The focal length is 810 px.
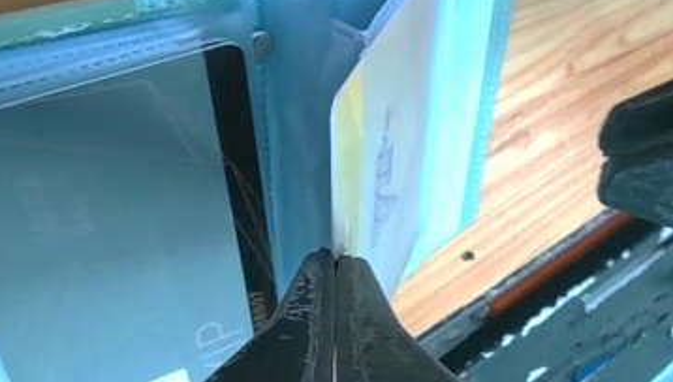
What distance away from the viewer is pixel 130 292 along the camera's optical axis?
162 millimetres

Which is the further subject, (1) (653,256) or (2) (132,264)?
(1) (653,256)

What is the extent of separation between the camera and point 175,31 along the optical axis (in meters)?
0.143

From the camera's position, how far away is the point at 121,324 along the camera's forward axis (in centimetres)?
16.4

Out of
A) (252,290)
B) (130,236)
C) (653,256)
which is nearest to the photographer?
(130,236)

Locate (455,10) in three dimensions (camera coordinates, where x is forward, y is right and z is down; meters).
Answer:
(0.186, 0.027, -0.042)

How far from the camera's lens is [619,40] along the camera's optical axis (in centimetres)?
25.3

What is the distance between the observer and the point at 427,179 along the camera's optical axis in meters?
0.200

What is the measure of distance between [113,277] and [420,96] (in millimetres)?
74

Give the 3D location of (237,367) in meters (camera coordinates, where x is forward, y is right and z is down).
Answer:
(0.093, -0.011, 0.020)

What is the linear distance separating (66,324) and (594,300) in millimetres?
242

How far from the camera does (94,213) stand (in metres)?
0.149

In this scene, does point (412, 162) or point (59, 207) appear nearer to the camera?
point (59, 207)

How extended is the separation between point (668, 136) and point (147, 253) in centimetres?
10.7

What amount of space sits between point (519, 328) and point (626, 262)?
2.52 inches

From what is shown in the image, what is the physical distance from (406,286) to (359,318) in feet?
0.441

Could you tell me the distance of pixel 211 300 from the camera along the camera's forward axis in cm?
17.5

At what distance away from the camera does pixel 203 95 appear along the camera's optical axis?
0.496 ft

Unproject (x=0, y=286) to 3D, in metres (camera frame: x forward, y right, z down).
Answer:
(0.145, -0.060, 0.017)

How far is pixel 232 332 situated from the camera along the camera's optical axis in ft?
0.599

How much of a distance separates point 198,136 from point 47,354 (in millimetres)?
51

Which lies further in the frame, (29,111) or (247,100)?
(247,100)

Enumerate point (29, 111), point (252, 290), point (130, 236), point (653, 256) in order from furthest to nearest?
point (653, 256) > point (252, 290) > point (130, 236) > point (29, 111)
